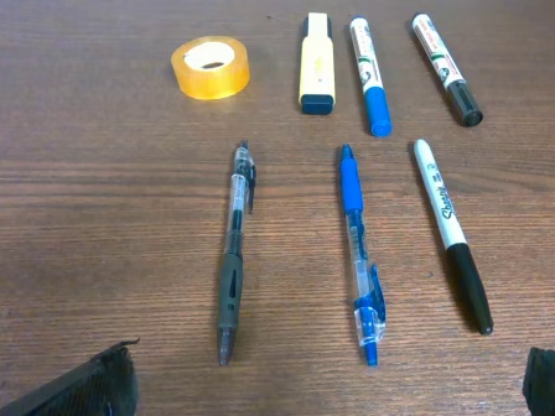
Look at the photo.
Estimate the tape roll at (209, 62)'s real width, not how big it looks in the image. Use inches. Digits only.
2.1
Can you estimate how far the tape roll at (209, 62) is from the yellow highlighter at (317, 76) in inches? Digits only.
3.2
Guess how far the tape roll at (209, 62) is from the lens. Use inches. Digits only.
11.7
